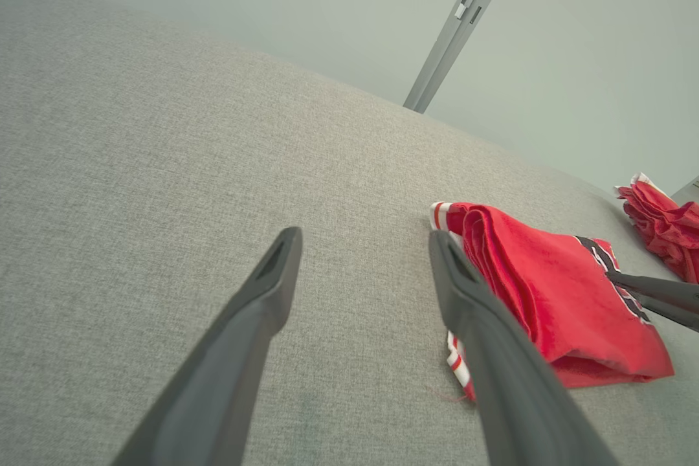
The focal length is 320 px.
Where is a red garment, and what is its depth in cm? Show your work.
Location: (681, 233)
Endpoints: (652, 251), (694, 202)
Span in pixels = sqrt((694 - 652)^2 + (251 - 202)^2) = 65 px
Real span ≈ 8.5 cm
Distance from the camera = focal length * real span / span in pixels = 320 * 8.5 / 65 = 41.8 cm
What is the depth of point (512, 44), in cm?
68.4
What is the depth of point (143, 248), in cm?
17.5
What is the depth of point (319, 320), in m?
0.189
